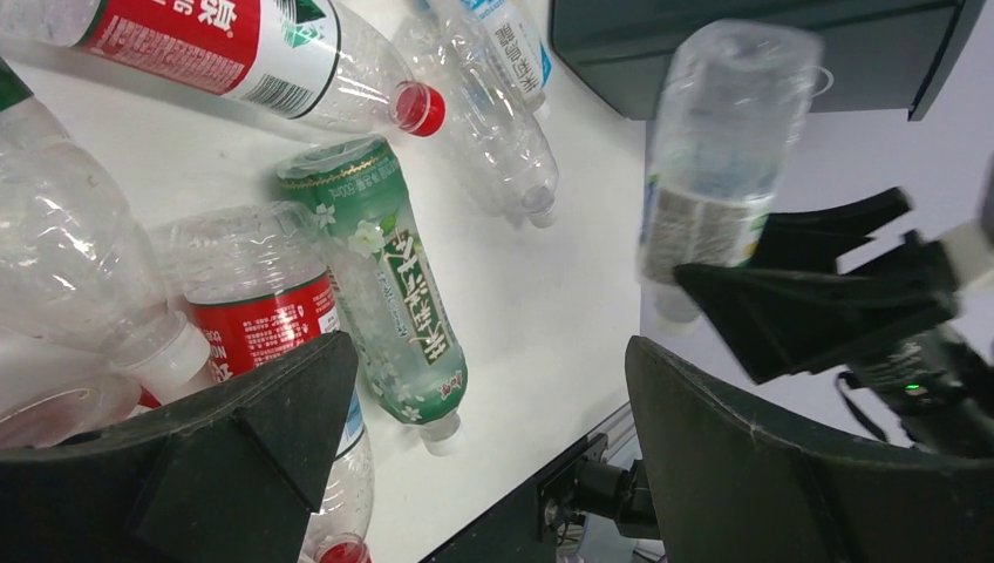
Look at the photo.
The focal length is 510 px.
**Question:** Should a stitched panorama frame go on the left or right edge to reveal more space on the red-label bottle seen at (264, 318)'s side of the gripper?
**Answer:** left

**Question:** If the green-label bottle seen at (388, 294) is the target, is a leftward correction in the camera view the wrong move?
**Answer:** no

